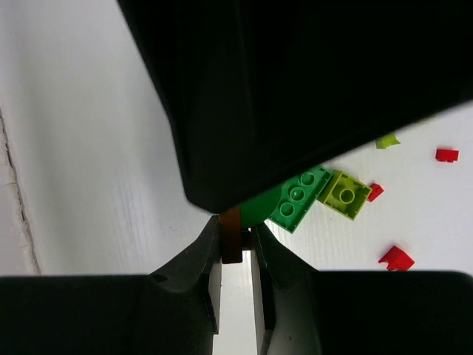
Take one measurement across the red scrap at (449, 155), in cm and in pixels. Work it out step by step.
Actual span: about 1.8 cm
Endpoints: (436, 154), (457, 156)
Span in pixels = sqrt((457 - 436)^2 + (156 - 154)^2) = 21 px
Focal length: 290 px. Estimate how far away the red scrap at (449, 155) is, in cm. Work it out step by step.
Depth = focal length * actual span / span in pixels = 290 * 1.8 / 21 = 24.9 cm
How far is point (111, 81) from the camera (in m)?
0.241
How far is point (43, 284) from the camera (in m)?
0.033
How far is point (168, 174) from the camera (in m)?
0.254
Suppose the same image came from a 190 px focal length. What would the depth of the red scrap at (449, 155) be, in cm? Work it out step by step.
Depth = focal length * actual span / span in pixels = 190 * 1.8 / 21 = 16.3 cm
